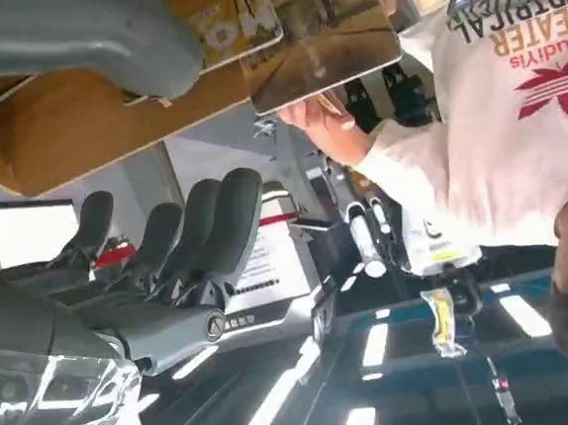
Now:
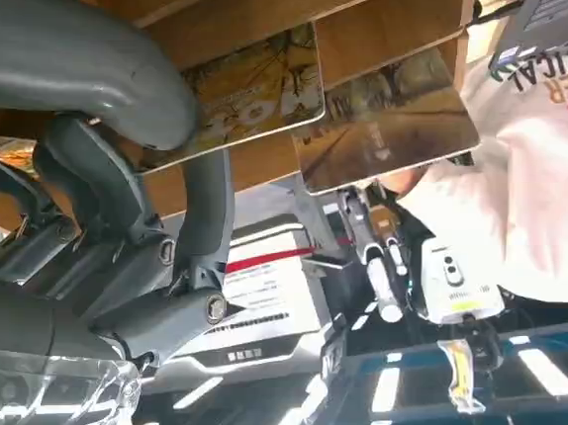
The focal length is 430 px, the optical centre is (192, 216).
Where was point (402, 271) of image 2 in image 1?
[386, 229]
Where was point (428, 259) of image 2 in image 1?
[408, 214]
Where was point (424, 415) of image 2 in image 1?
[411, 366]
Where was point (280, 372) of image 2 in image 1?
[273, 336]
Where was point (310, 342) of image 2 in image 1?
[301, 306]
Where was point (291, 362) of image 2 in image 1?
[283, 326]
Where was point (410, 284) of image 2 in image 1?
[392, 239]
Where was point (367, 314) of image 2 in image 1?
[355, 275]
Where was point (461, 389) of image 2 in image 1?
[444, 336]
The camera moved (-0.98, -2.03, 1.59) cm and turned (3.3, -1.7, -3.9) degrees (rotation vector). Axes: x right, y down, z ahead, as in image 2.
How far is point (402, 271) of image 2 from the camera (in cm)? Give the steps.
In image 1: (386, 229)
Lens distortion: small
Without the rotation = (386, 229) rotated by (-3.3, 1.7, 3.9) degrees = (400, 268)
Parallax in y = 268 - 271 = -3 px, too small to triangulate
Depth by eye ≈ 187.9 cm
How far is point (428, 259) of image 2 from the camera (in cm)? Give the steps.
In image 1: (408, 214)
Lens distortion: small
Without the rotation = (408, 214) rotated by (-3.3, 1.7, 3.9) degrees = (424, 254)
Parallax in y = 254 - 259 = -5 px, too small to triangulate
Depth by eye ≈ 169.6 cm
